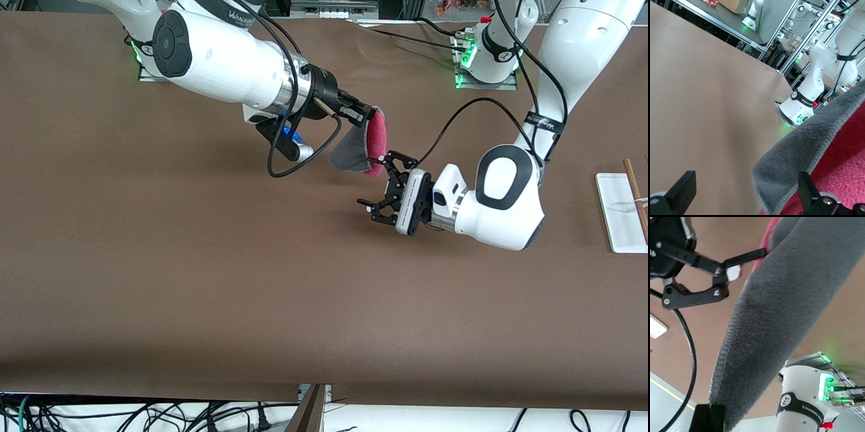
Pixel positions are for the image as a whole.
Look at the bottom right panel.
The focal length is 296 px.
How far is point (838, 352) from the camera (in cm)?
79.0
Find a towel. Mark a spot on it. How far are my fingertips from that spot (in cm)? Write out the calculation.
Where the fingertips would meet: pixel (711, 422), depth ≈ 16.4 cm
Towel: pixel (798, 277), depth ≈ 18.7 cm
Forward = object depth − fingertip depth = 18.7 − 16.4 = 2.3 cm
Right of the fingertips ≈ 5.3 cm
Down from the fingertips ≈ -8.4 cm
Distance = √(forward² + right² + down²) = √(2.3² + 5.3² + (-8.4)²) = 10.2 cm
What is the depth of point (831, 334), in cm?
74.8
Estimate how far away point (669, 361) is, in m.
1.200
